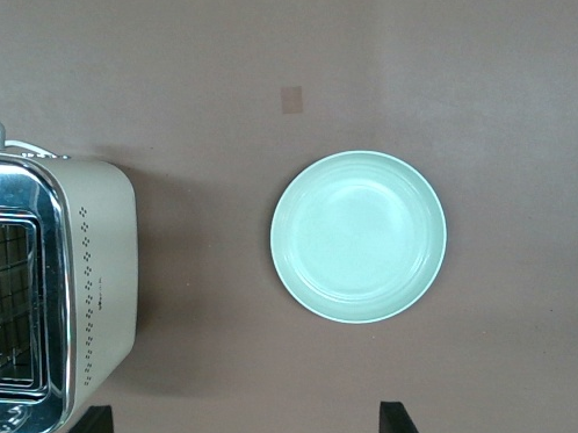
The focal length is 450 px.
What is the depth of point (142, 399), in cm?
57.8
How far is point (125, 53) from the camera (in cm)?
51.1
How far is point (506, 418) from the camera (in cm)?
56.5
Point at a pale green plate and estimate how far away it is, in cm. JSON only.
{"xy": [360, 237], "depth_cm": 52.7}
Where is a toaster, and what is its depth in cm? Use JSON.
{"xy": [93, 274], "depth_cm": 41.1}
